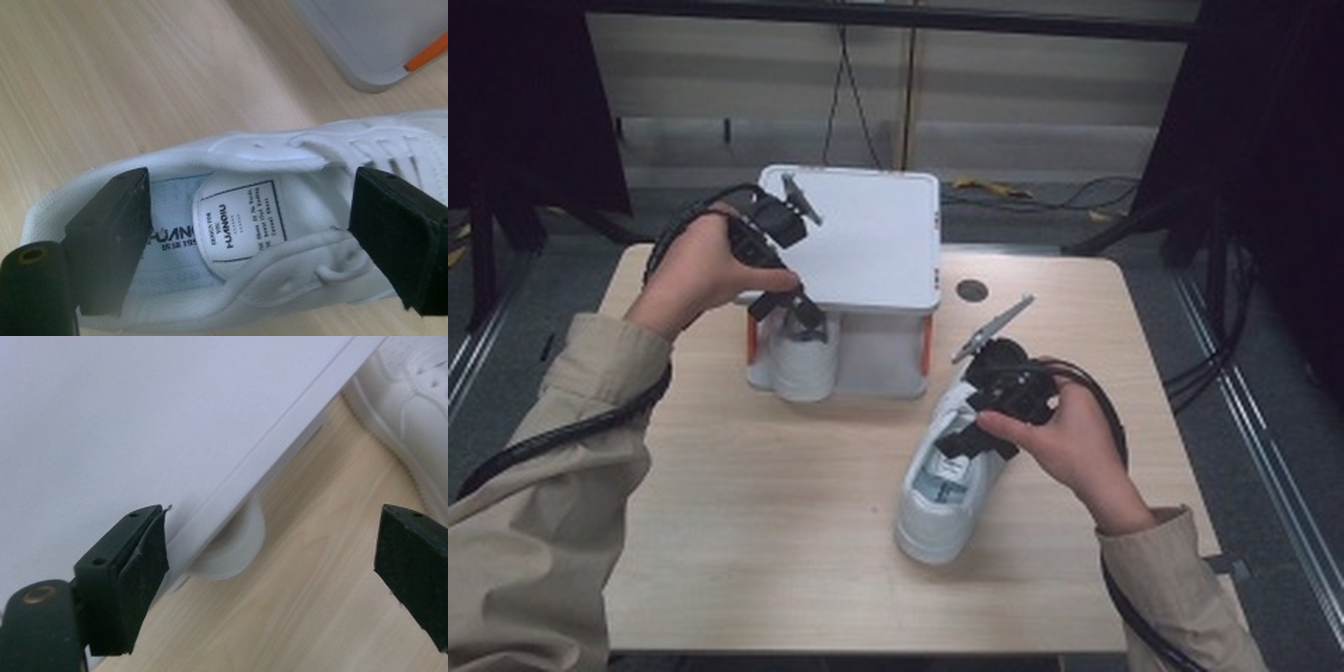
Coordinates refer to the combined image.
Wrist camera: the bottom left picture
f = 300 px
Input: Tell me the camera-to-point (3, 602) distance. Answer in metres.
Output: 0.112 m
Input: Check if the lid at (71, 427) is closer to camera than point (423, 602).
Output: no
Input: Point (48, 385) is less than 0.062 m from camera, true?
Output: no
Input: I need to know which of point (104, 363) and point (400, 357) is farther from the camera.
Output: point (400, 357)
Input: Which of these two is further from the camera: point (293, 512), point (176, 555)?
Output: point (293, 512)
